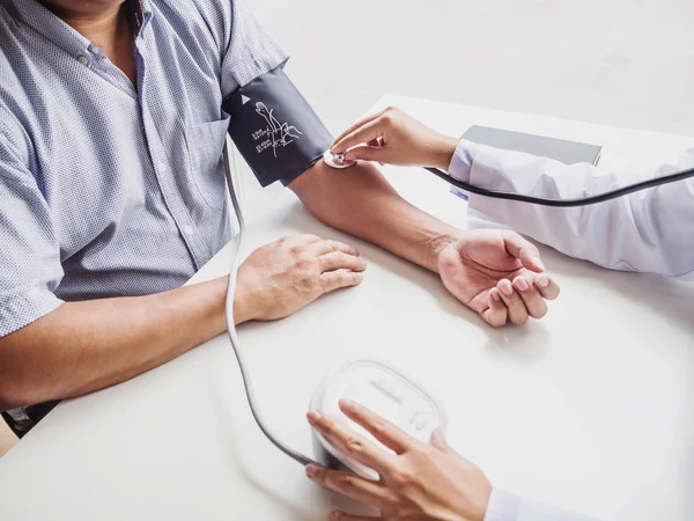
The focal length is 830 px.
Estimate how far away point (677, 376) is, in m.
0.88
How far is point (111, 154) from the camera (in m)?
0.95
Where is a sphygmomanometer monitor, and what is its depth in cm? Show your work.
Pixel: (376, 400)
Endpoints: (311, 408), (435, 400)
Span in the image = √((435 - 311)² + (408 - 400)²) = 124 px
Physical span ≈ 12.3 cm
Depth = focal length × physical span / span in the image = 830 × 12.3 / 124 = 82.3 cm
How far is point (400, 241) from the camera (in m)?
1.02
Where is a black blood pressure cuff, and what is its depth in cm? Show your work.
Pixel: (275, 129)
Endpoints: (250, 82), (301, 173)
Span in the image = √((301 - 250)² + (173 - 82)²) = 104 px
Physical span ≈ 13.8 cm
Depth = focal length × physical span / span in the image = 830 × 13.8 / 104 = 110.1 cm
